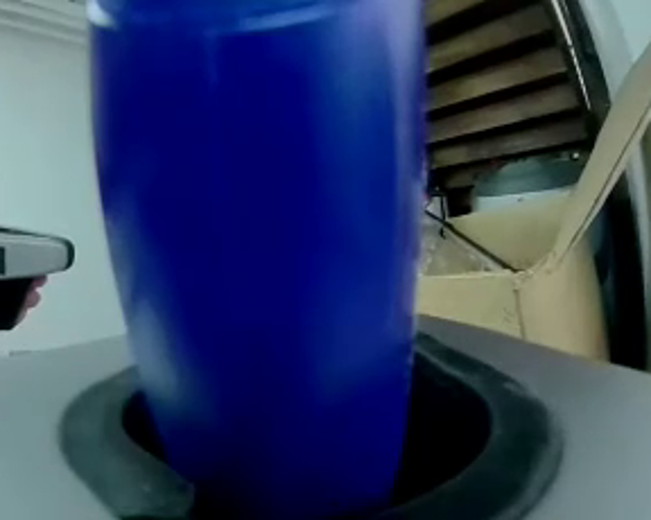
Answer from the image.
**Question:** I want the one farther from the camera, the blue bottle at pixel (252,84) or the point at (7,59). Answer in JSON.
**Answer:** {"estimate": "point at (7,59)"}

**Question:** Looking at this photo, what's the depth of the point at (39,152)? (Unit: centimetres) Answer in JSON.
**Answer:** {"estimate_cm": 195.8}

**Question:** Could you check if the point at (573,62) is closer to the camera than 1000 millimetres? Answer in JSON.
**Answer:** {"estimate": false}

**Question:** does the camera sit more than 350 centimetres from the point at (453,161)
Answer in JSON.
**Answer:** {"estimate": false}

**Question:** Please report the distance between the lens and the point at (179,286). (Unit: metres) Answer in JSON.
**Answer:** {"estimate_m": 0.041}

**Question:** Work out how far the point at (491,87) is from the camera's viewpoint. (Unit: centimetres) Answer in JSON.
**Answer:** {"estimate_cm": 171.9}

